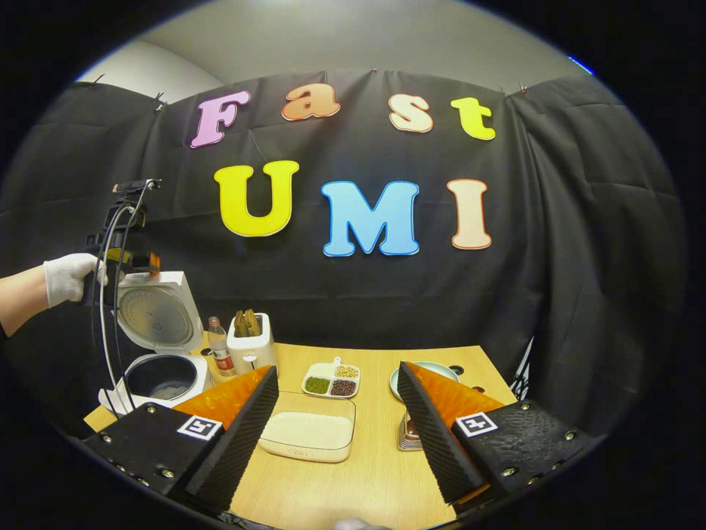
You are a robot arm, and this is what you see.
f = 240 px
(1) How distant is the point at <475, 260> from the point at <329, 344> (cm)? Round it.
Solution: around 66 centimetres
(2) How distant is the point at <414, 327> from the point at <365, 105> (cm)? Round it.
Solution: around 100 centimetres
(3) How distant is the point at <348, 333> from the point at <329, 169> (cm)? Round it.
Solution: around 68 centimetres
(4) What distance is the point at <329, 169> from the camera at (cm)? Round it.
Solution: around 77 centimetres
